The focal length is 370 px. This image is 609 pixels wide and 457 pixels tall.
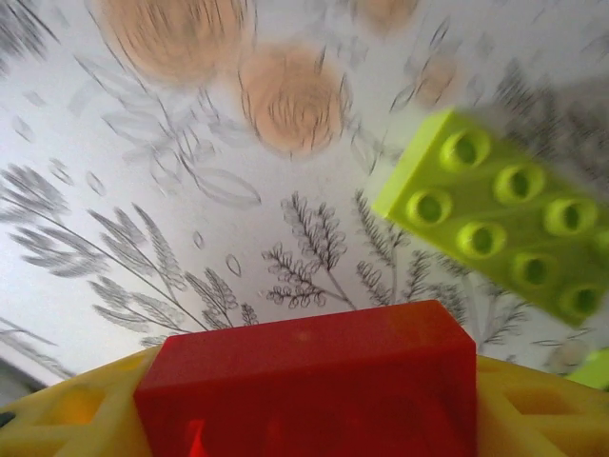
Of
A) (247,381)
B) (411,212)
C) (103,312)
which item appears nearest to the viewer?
(247,381)

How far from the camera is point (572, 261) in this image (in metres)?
0.098

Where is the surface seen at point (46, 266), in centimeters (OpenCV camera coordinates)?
(-8.1, 1.2, 11.4)

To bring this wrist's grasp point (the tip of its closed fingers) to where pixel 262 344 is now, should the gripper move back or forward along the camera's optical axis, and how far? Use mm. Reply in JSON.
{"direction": "back", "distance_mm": 22}

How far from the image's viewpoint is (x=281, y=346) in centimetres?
7.0

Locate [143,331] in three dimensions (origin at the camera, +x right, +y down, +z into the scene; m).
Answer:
(-0.052, 0.033, 0.118)

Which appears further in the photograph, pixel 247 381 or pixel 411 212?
pixel 411 212

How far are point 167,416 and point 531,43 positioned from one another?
0.423ft

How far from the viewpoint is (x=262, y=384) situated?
0.062m

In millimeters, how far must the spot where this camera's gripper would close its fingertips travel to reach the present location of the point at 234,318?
35

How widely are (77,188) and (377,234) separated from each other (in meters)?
0.091

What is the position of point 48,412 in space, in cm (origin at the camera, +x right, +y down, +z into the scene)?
(-4.4, 3.1, 6.3)

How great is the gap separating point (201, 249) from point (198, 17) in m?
0.066

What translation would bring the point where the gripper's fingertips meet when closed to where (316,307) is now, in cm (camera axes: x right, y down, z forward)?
(0.2, -1.1, 2.4)

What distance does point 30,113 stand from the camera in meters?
0.106

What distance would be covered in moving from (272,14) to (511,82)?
7.1cm

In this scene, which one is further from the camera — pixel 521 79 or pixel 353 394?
pixel 521 79

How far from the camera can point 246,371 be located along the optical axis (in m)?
0.063

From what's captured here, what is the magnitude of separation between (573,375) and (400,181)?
3.61 inches

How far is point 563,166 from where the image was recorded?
4.37 inches

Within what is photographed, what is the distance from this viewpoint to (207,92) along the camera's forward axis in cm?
10.6

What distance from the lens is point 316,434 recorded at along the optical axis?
6.3 centimetres

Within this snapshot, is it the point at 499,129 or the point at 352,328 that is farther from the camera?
the point at 499,129

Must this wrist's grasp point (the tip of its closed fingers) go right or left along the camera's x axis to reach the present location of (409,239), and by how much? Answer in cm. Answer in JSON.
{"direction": "right", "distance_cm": 3.0}

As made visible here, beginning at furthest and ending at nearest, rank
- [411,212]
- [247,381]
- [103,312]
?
[103,312] → [411,212] → [247,381]

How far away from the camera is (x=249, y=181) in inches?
4.34

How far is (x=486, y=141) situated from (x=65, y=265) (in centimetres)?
12.5
